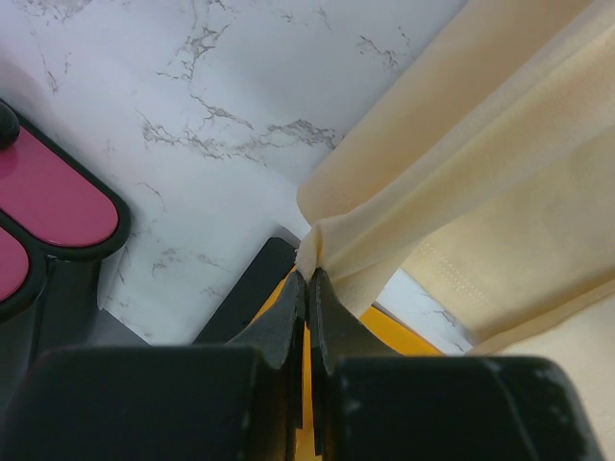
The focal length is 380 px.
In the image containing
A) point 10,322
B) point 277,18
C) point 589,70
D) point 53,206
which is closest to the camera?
point 589,70

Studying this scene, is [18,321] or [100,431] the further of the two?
[18,321]

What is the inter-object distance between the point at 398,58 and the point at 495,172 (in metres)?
0.06

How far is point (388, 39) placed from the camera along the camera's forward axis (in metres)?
0.15

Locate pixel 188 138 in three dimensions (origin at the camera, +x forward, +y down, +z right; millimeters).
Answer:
(207, -52, -68)

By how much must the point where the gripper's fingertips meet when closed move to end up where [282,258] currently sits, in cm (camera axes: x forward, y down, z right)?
(6.1, -0.4, -1.5)

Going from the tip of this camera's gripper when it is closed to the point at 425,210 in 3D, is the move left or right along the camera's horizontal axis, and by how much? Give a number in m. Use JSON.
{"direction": "right", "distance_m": 0.041}

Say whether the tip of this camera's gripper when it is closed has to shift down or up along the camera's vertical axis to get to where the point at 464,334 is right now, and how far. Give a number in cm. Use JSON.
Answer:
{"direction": "down", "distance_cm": 3.6}

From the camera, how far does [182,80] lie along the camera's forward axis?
191 millimetres

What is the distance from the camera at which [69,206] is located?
0.22 meters

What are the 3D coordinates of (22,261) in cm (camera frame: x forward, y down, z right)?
(19.0, 1.5, -14.8)

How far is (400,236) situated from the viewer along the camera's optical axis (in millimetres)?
134

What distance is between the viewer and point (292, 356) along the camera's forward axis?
0.228 feet

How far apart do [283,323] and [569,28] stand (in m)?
0.11

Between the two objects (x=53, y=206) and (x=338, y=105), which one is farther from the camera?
(x=53, y=206)

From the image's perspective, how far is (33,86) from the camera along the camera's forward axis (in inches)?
9.19

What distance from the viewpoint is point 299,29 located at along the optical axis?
0.16 metres

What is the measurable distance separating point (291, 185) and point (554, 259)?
12.6 cm

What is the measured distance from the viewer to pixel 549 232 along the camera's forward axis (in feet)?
0.52

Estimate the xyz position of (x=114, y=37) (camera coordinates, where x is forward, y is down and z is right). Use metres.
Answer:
(0.194, -0.101, -0.103)

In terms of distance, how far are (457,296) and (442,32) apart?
12.1cm

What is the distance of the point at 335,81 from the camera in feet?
0.53

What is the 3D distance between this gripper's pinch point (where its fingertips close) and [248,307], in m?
0.10

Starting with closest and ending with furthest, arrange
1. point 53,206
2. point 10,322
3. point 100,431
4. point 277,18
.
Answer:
point 100,431
point 277,18
point 10,322
point 53,206

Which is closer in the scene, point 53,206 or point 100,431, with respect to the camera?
point 100,431

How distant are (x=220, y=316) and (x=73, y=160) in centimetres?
14.2

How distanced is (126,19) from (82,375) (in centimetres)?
20.9
